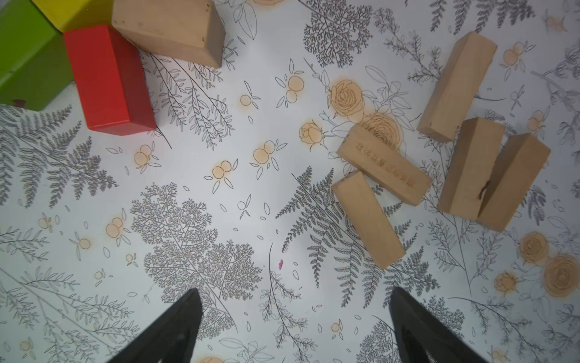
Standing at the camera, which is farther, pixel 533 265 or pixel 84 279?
pixel 533 265

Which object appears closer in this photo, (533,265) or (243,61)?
(243,61)

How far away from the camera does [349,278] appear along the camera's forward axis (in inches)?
7.13

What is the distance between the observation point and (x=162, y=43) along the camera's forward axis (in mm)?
142

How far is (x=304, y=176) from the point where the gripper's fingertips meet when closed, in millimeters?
96

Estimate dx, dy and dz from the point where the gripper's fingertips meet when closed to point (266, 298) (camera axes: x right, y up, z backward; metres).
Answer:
(-0.024, -0.044, -0.083)

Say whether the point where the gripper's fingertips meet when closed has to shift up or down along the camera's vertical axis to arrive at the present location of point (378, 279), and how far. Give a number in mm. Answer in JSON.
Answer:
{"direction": "down", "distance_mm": 30}

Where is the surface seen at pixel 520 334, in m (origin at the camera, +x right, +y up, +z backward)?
(0.218, -0.136, -0.194)

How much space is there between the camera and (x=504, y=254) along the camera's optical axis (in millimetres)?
188

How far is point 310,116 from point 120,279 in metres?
0.20

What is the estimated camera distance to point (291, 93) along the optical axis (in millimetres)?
168

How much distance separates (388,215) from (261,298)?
131mm

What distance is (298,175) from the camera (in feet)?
0.57

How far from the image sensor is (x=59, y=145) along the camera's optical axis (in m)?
0.16

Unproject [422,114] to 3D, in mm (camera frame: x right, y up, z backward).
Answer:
(112, 55, -175)

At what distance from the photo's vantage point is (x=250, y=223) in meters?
0.17

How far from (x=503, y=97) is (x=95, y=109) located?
12.63 inches

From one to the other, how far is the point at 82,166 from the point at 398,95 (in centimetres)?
26.6

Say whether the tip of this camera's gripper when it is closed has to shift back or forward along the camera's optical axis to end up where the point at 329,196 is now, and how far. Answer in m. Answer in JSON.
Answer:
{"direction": "forward", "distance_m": 0.080}

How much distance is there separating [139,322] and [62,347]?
0.07 meters

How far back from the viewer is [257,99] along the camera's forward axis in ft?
0.55

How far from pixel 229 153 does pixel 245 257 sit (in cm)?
8.4

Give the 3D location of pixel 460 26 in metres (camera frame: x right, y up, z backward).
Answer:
(0.142, 0.123, -0.172)

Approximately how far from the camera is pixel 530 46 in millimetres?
176
